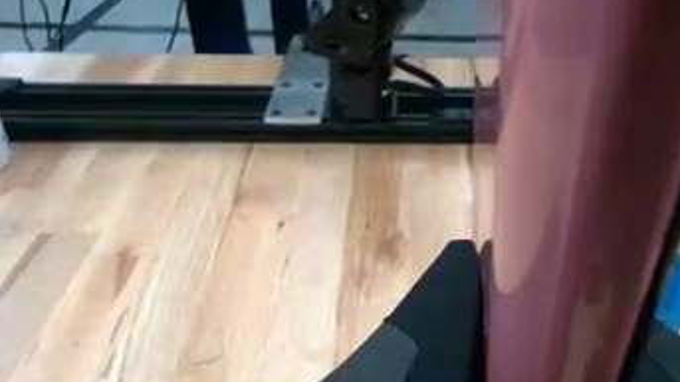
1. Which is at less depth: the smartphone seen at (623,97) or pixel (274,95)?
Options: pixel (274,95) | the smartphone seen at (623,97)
the smartphone seen at (623,97)
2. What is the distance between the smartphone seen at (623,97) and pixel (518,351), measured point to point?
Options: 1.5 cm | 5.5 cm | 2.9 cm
2.9 cm
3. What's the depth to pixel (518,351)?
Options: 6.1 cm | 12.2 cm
6.1 cm
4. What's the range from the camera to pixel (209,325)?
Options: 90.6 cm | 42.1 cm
42.1 cm
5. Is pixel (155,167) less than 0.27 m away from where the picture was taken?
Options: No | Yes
No
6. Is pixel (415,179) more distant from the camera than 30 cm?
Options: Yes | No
Yes
